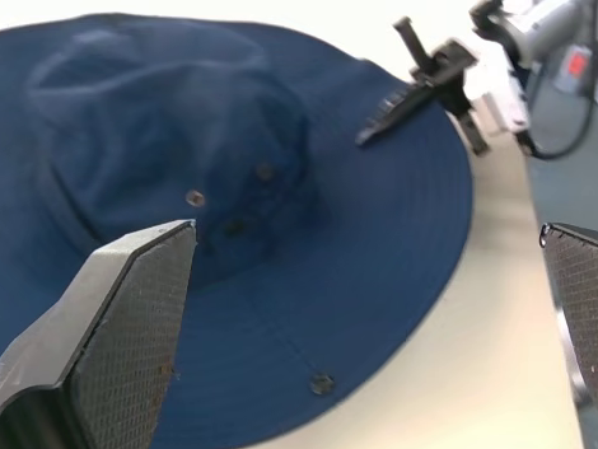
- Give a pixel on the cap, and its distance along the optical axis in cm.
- (172,172), 26.7 cm
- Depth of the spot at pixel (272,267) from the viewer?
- ~29.2 cm
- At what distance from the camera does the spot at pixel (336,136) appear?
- ~37.6 cm
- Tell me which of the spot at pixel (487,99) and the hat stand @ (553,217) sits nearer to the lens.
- I don't see any hat stand in this image.
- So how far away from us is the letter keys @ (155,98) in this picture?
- I'd need a view that shows the letter keys, and this one doesn't.
